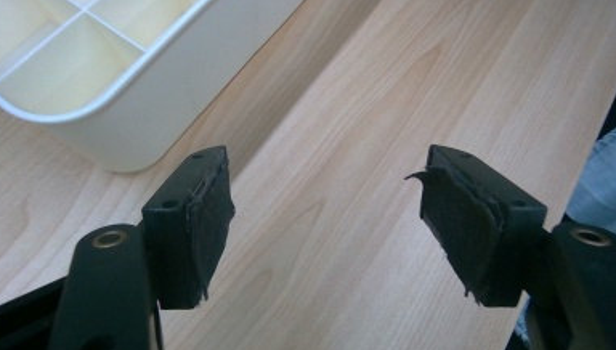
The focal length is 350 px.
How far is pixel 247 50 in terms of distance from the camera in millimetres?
214

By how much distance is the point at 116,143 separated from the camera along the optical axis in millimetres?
155

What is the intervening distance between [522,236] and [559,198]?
182 mm

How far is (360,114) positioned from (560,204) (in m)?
0.135

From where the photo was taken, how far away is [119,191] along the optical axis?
0.194 m

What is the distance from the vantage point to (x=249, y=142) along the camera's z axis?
0.691 feet

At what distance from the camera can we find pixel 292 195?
0.662 ft

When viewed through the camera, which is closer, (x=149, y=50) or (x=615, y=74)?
(x=149, y=50)

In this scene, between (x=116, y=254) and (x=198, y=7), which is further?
(x=198, y=7)

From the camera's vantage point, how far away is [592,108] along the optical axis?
0.791 feet

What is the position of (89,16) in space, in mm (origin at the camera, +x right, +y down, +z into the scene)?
(-110, -80, 173)

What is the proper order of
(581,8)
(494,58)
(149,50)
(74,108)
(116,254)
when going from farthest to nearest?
(581,8) > (494,58) > (74,108) > (149,50) > (116,254)

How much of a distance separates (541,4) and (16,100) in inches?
13.81

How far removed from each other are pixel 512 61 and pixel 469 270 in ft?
0.728

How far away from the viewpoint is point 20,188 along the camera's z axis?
0.622ft

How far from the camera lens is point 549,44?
0.257 meters

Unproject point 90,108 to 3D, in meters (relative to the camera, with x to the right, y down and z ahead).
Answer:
(-0.080, -0.024, 0.126)

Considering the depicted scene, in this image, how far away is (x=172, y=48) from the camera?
147mm

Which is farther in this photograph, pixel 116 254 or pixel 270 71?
pixel 270 71

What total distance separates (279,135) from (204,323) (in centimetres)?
11.2

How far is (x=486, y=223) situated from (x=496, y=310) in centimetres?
14.5

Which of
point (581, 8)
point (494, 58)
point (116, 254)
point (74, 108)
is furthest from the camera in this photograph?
point (581, 8)

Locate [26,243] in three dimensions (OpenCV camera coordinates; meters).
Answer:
(-0.149, 0.036, 0.180)
